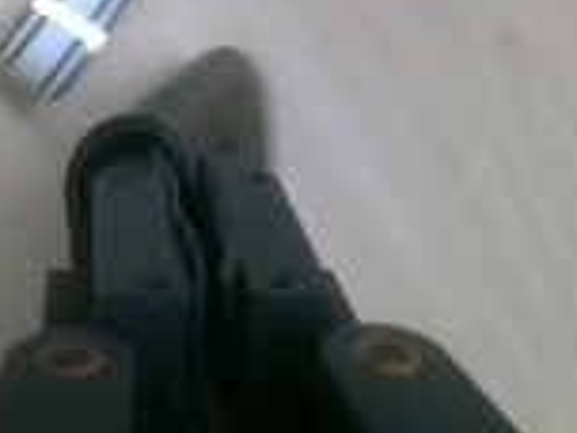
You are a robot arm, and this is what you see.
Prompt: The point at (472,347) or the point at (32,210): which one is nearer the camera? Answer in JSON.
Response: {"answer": "point at (32,210)"}

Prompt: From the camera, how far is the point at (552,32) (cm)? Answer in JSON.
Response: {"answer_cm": 24.2}

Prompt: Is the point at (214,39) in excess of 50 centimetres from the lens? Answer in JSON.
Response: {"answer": false}

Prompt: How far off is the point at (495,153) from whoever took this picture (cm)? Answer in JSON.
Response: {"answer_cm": 23.8}

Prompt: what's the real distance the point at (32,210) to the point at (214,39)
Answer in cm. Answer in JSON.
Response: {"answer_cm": 6.0}

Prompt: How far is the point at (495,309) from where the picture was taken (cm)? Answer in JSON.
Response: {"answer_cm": 24.3}

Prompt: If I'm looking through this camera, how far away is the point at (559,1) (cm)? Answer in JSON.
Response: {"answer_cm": 24.2}

